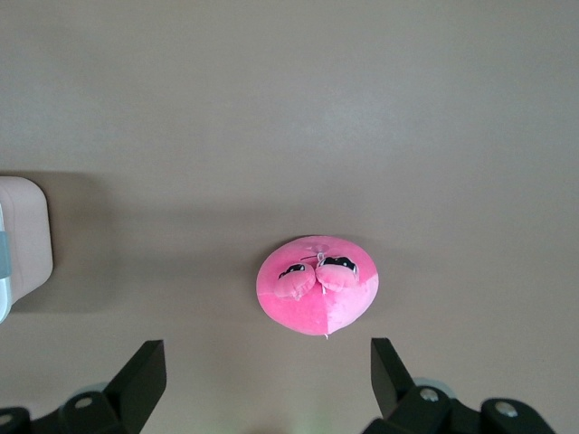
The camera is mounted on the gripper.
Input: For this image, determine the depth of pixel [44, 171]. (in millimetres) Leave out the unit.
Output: 594
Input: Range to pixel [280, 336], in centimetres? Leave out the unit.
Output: 64.6
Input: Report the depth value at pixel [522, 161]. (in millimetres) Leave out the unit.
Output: 584
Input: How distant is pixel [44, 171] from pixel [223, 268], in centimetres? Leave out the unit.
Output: 34.8
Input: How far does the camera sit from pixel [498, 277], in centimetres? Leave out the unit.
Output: 62.1
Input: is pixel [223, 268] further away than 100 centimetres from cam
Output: No.
